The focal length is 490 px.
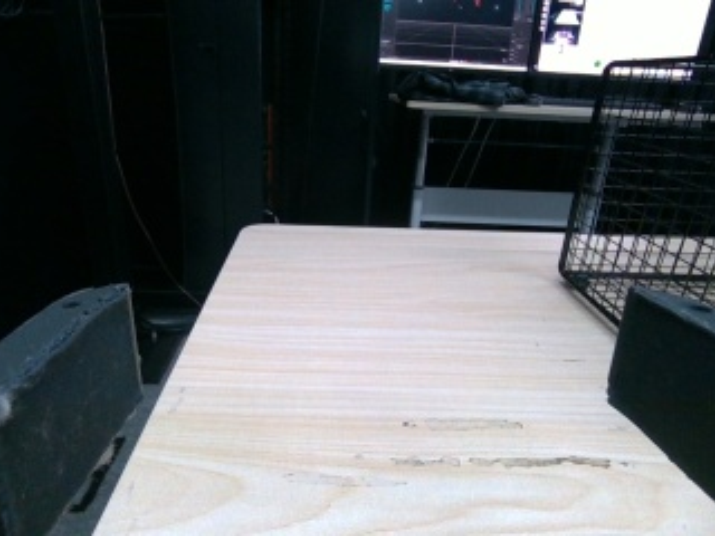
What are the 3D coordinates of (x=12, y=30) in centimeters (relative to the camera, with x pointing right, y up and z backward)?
(-76.9, 53.1, -103.1)

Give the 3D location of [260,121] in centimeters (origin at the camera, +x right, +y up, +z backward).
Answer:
(-30.2, 45.3, -148.6)

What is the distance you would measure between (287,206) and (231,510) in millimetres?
1884

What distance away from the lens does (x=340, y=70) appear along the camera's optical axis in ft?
5.231

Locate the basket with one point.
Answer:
(684, 166)

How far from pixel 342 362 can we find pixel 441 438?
0.075 metres

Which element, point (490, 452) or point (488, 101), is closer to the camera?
point (490, 452)

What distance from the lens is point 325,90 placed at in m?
1.638

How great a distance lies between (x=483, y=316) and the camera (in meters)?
0.345

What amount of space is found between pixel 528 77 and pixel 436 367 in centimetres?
194.2

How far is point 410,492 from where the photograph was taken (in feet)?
0.633

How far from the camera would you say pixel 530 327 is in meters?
0.335

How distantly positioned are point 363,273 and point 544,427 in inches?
7.84

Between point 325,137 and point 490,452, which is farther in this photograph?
point 325,137

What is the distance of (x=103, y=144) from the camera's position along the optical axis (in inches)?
49.96

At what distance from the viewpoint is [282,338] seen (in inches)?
11.75

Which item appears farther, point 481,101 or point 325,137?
point 325,137

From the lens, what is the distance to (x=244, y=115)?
1.474m
